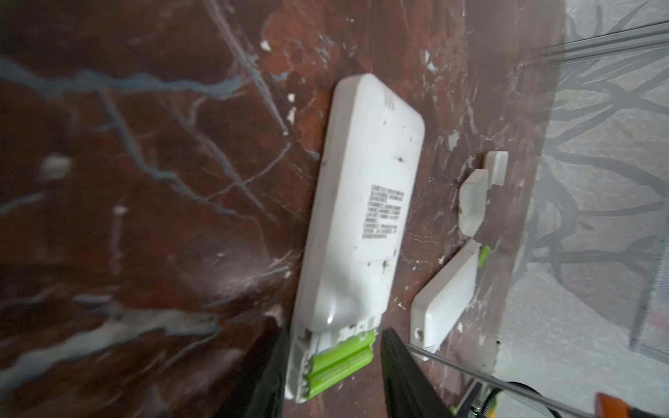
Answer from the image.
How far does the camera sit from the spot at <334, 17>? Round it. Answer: 9 centimetres
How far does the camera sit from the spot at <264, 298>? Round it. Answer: 9 centimetres
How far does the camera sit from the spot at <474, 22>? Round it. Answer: 17 centimetres
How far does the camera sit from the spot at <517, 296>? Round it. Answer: 62 centimetres
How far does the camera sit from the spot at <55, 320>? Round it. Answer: 5 centimetres
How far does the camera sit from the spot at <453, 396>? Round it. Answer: 35 centimetres
